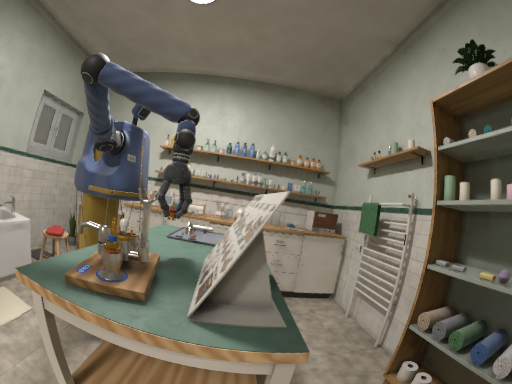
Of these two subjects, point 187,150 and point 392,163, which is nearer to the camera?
point 187,150

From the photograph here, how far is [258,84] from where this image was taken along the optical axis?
295.2 cm

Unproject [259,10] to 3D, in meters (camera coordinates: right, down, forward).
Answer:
(0.033, -1.728, 1.567)

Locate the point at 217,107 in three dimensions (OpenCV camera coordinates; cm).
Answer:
(-54.5, -119.6, 289.1)

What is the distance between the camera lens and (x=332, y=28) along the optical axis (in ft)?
5.352

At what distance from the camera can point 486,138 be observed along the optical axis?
558 millimetres

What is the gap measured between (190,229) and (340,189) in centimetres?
227.4

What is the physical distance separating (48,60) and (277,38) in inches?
111.79

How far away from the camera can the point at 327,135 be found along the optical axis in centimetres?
299.7

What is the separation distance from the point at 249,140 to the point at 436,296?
2688mm

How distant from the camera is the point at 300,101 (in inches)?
117.67

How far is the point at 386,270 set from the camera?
1.571m

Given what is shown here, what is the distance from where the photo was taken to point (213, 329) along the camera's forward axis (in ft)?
1.079

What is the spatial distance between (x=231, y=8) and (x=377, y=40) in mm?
1491

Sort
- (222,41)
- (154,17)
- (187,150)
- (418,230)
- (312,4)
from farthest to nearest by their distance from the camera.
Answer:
(222,41), (154,17), (312,4), (418,230), (187,150)

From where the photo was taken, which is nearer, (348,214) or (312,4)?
(312,4)

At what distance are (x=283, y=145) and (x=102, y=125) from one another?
2.406m

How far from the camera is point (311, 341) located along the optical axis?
4.722 ft

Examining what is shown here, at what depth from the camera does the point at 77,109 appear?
2326 mm

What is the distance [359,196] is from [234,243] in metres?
2.198

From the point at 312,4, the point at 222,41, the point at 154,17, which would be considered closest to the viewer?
the point at 312,4

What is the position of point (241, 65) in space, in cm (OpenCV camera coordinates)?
(-19.6, -170.8, 259.3)

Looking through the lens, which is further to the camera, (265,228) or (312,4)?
(265,228)
